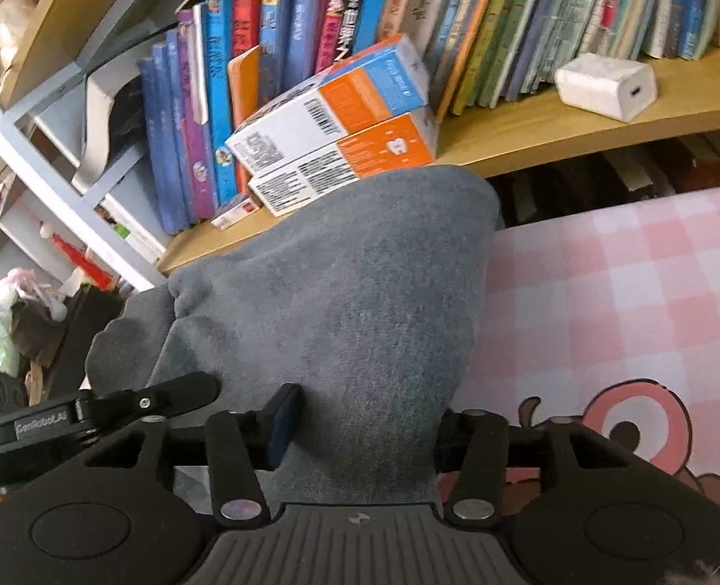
How far away from the viewer does the spot at (216, 275) sit? No need to be exact.
Answer: I'd say 19 cm.
The wooden bookshelf at pixel (555, 129) from the white charger at pixel (605, 85), distance? No need to be exact.
Answer: Close to 5 cm.
Which is the far one, the white charger at pixel (605, 85) or the wooden bookshelf at pixel (555, 129)?
Answer: That's the wooden bookshelf.
distance the spot at (426, 75) and the spot at (45, 314)
No need to be exact.
Answer: Close to 62 cm.
Compute the depth of the spot at (363, 201) in camera coordinates. No need to be exact.
Answer: That's 16 cm.
